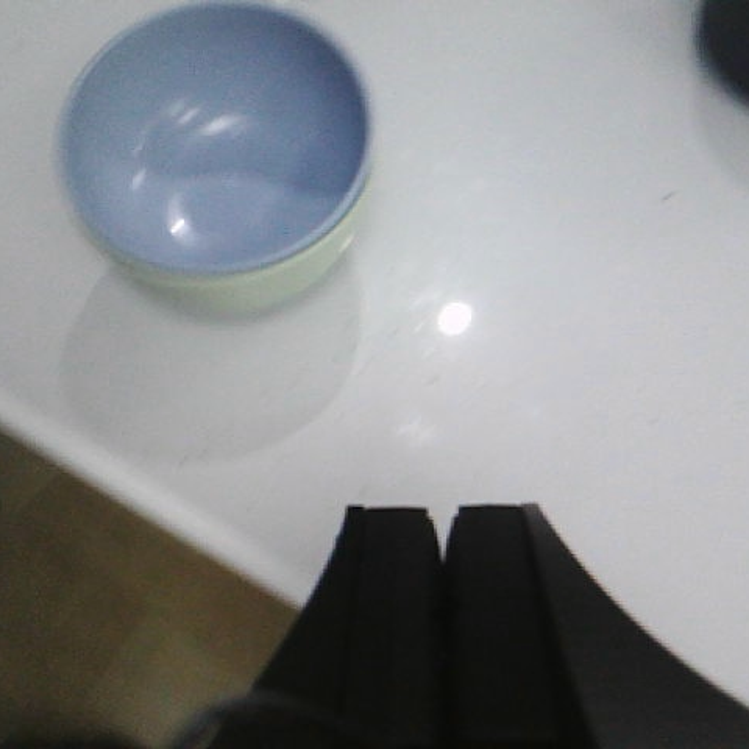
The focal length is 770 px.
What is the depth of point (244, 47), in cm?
37.0
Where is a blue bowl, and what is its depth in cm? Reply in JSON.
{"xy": [212, 128], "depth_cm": 39.2}
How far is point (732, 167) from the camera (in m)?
0.44
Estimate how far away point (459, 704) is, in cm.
7.9
